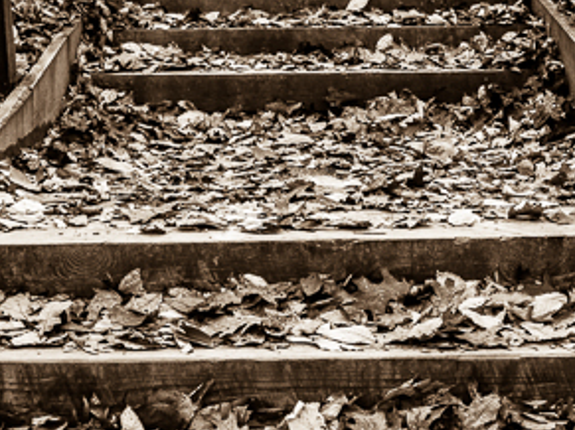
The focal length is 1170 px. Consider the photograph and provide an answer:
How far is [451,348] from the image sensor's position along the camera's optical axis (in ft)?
10.6

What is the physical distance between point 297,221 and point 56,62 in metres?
1.96

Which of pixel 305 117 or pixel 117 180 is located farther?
pixel 305 117

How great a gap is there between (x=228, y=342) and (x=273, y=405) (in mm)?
258

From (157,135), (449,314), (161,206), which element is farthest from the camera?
(157,135)

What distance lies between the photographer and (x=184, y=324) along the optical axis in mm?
3401

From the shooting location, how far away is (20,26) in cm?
574

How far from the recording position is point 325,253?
12.1 ft

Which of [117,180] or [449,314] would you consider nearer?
[449,314]

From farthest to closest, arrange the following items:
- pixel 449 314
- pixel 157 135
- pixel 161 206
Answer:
1. pixel 157 135
2. pixel 161 206
3. pixel 449 314

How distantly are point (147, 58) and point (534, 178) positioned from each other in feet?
7.60

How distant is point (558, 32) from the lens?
5805 millimetres

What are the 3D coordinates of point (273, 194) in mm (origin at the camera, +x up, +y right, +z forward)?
(76, -51, 4387)

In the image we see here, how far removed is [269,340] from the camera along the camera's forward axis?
10.9 feet

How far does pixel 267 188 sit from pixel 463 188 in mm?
744

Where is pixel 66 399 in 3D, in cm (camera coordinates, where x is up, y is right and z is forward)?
(-50, -60, 316)

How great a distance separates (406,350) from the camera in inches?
126

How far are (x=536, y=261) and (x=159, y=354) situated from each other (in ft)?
4.04

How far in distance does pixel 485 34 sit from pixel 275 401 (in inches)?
142

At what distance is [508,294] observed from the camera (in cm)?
353

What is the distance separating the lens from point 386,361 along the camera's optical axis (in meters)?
3.15

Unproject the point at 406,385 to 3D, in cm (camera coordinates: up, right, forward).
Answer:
(-46, 32, 313)

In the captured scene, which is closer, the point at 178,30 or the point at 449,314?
the point at 449,314
